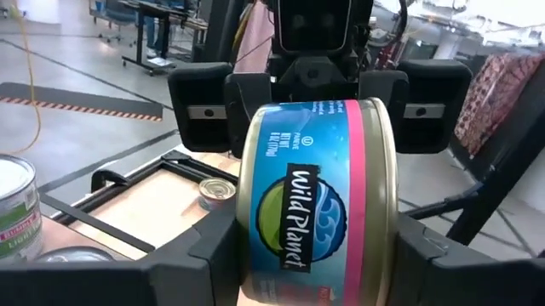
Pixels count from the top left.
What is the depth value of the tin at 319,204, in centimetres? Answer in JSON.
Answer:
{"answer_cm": 7.5}
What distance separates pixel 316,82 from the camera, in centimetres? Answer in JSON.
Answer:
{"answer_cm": 18.0}
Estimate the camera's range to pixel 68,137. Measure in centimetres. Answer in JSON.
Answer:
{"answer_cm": 221.0}
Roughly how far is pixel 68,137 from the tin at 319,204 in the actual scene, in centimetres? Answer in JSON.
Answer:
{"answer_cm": 272.3}
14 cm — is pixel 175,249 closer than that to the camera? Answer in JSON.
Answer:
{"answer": true}
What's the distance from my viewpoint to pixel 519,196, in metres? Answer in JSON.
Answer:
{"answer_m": 3.479}
